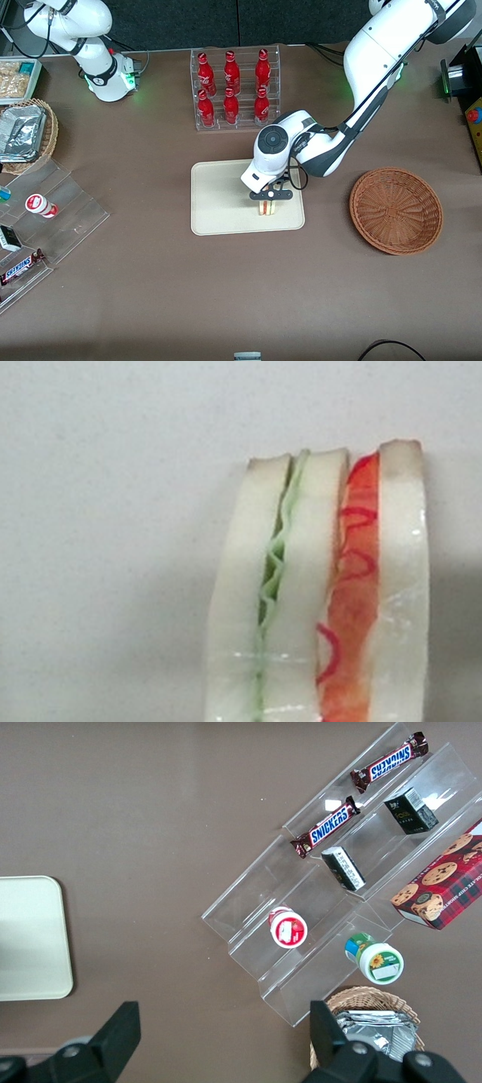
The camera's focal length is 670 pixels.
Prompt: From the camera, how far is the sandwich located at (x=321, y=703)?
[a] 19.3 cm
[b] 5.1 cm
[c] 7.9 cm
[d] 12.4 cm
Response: [d]

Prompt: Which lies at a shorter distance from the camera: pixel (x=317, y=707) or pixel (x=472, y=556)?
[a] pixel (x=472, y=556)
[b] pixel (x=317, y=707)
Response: [b]

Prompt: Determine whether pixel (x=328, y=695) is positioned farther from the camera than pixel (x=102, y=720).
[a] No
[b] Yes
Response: [a]

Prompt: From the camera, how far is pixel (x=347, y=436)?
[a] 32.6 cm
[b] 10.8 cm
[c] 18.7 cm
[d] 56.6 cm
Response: [c]

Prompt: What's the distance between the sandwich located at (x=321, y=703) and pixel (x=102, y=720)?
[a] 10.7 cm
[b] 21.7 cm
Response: [a]

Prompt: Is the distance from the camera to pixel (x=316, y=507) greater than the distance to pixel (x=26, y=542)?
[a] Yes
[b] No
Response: [b]

